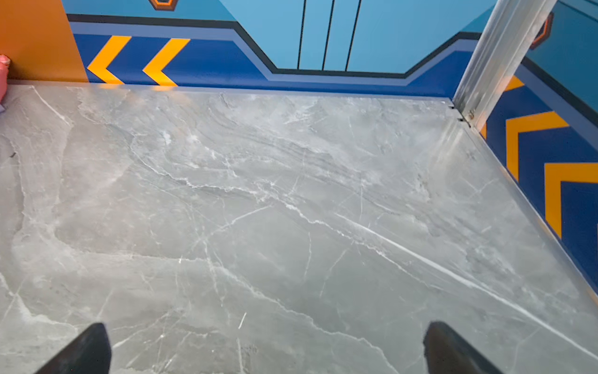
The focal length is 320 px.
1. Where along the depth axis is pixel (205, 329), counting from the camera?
23 centimeters
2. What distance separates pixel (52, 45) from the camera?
40 centimeters
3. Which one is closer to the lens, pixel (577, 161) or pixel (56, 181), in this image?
pixel (56, 181)
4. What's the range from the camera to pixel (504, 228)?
33 centimeters
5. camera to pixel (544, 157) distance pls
41 centimeters
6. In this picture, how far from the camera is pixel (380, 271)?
28 centimeters
